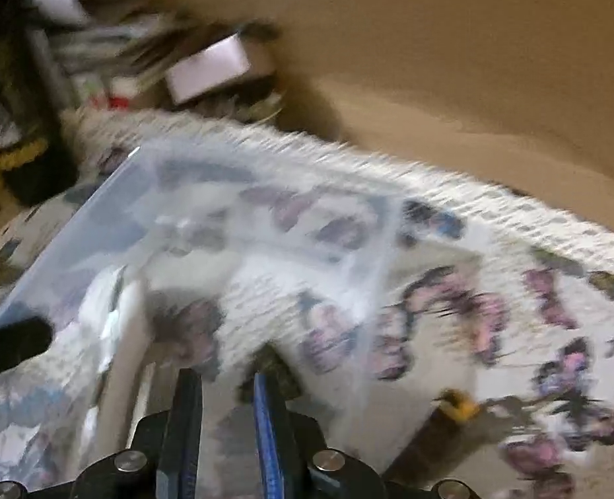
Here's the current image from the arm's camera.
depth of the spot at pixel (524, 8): 24.9 cm
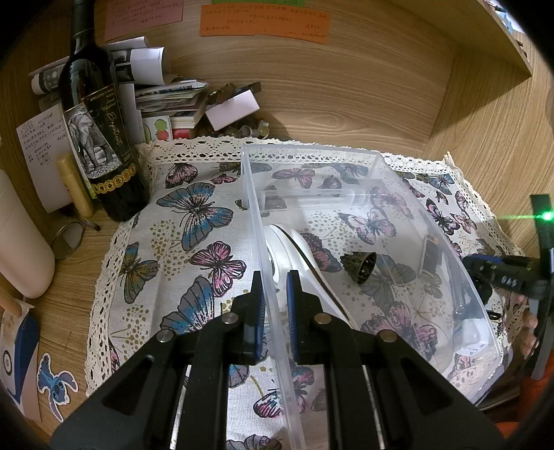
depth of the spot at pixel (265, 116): 30.2 cm
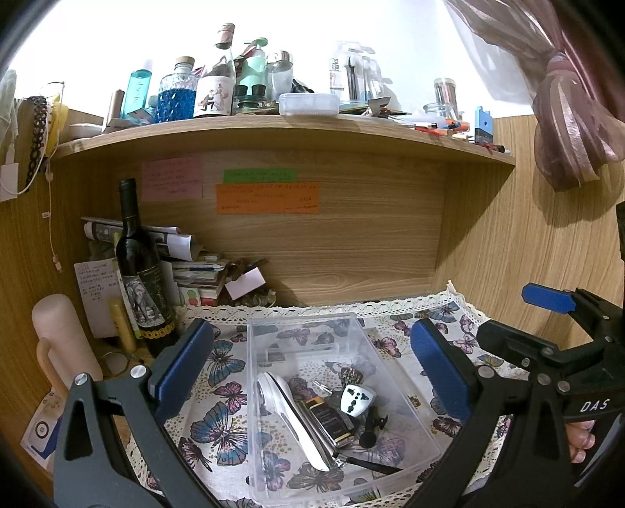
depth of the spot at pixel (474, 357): 31.1 cm
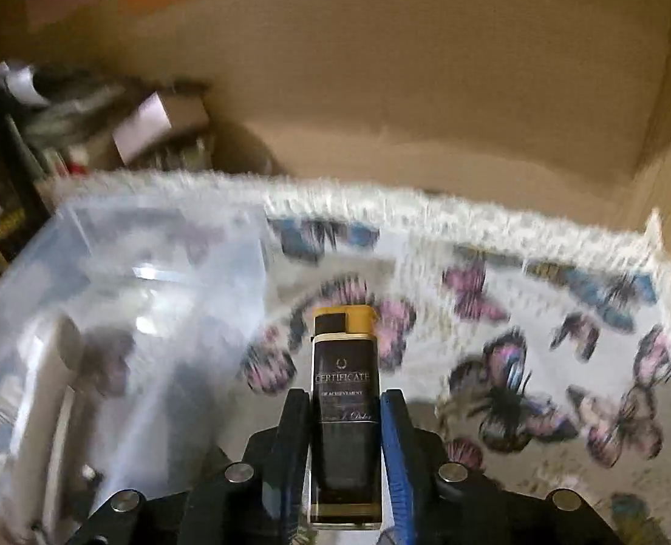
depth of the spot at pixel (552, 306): 21.9 cm
